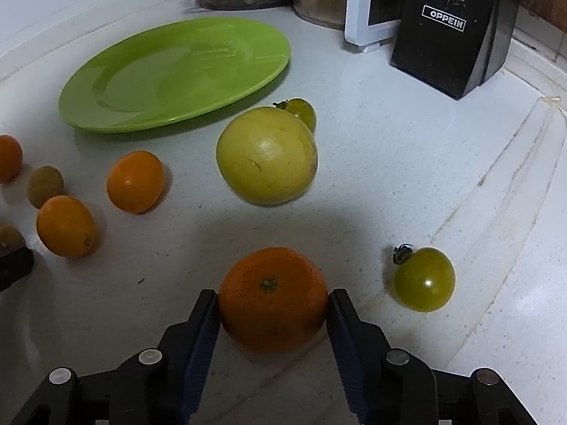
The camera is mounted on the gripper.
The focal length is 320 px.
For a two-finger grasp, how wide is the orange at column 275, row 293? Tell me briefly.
roughly 0.039 m

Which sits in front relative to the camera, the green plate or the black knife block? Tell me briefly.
The black knife block is closer.

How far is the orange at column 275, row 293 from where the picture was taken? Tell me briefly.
Estimated at 0.103 m.

